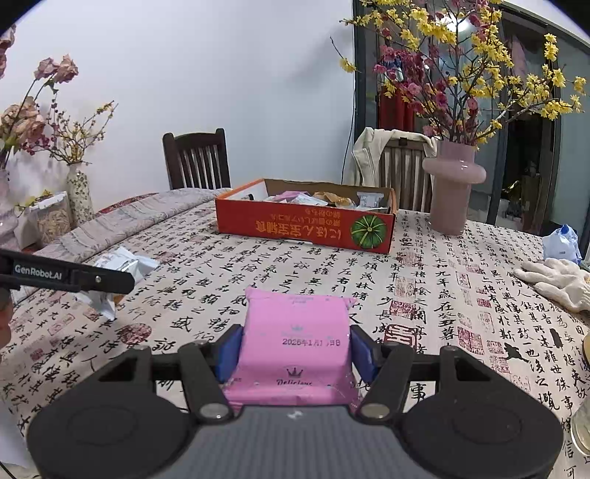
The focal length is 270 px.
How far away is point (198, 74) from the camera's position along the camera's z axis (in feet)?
3.25

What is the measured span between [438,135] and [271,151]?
1534 mm

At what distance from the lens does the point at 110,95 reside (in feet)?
2.07

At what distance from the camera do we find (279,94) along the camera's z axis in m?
1.65

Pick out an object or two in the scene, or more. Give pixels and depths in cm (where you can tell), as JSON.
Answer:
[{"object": "white packet", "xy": [121, 264]}, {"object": "pink snack packet", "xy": [297, 350], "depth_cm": 11.9}, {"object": "pink vase", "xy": [452, 192], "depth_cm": 47.9}, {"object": "red box", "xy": [302, 224], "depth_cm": 44.6}]

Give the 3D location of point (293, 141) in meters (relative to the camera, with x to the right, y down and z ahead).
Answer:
(-0.022, -0.883, 1.809)

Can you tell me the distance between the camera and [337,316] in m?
0.13

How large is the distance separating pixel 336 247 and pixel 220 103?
46.98 inches

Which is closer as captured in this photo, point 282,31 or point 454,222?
point 454,222

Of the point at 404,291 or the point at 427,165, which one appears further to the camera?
the point at 427,165

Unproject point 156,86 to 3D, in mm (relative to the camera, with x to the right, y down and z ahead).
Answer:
(-549, -706, 807)

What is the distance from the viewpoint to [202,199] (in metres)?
0.72

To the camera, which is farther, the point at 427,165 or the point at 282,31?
the point at 282,31

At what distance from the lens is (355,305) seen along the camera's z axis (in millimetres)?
306

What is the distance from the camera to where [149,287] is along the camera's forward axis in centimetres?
33.5

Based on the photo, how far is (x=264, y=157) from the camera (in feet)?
5.75

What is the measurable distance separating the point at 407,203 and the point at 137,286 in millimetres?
1254

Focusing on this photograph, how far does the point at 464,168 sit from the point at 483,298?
280 mm
